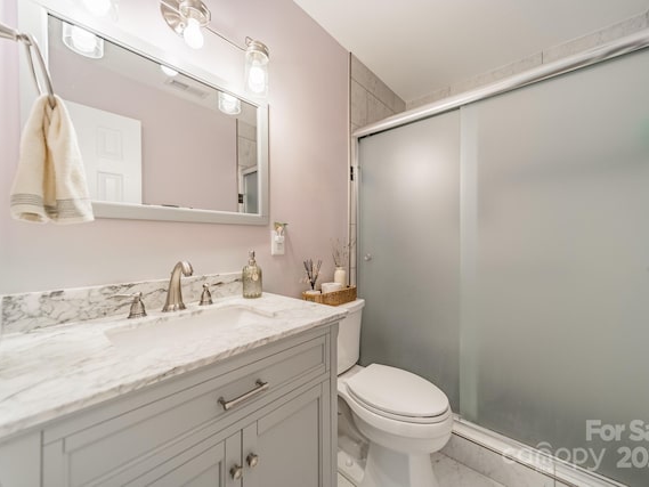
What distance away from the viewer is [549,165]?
1.11m

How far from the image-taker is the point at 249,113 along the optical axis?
1177 mm

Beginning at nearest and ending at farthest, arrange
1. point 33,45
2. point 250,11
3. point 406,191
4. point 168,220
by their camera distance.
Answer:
point 33,45
point 168,220
point 250,11
point 406,191

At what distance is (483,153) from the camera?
1.29 m

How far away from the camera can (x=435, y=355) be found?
57.5 inches

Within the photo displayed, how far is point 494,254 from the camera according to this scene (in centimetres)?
126

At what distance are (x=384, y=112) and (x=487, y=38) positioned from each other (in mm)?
743

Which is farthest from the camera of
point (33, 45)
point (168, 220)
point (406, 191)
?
point (406, 191)

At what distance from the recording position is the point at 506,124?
1.22 m

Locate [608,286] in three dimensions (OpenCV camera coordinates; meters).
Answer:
(1.12, 0.17, 0.98)

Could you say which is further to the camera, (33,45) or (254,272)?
(254,272)

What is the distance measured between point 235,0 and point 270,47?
8.0 inches

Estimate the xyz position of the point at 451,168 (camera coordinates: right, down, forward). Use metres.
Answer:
(0.70, -0.41, 1.41)

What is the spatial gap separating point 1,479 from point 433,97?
105 inches

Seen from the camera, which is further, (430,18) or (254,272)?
(430,18)

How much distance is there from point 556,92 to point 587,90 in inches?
4.2

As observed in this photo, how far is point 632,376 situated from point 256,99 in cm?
188

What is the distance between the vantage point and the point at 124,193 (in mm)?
853

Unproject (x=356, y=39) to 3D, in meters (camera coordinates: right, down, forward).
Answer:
(0.20, -1.23, 1.58)

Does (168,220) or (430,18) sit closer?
(168,220)

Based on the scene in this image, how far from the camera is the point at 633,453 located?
0.94 metres

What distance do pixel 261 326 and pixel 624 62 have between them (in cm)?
161

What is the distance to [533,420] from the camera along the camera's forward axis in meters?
1.15
